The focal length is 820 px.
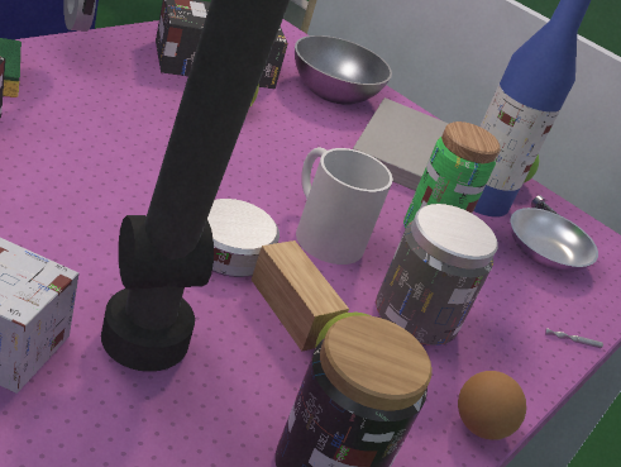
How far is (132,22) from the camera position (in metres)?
2.77

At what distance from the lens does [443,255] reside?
709mm

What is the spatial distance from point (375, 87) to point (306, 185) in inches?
10.60

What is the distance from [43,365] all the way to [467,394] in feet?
1.11

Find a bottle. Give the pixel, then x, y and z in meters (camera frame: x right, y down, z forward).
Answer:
(534, 94), at (0.248, -0.154, 0.899)

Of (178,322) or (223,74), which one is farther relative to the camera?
(178,322)

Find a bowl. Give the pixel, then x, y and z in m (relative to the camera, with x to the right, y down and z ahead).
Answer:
(552, 239), at (0.292, 0.008, 0.982)

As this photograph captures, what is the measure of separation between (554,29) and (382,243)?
0.979ft

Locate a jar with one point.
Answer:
[457,168]

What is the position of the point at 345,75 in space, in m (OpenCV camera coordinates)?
(0.051, -0.229, 1.177)

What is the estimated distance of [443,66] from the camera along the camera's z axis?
1323 millimetres

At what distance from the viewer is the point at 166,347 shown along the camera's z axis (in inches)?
25.06

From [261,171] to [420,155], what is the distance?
216mm

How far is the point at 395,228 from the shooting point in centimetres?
91.6

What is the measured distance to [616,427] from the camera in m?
1.81

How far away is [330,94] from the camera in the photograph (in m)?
1.09

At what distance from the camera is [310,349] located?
28.46 inches

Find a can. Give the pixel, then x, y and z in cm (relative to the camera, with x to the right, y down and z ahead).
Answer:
(239,236), at (-6.6, 0.2, 76.7)

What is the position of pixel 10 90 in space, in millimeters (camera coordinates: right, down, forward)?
(-331, -158, 904)
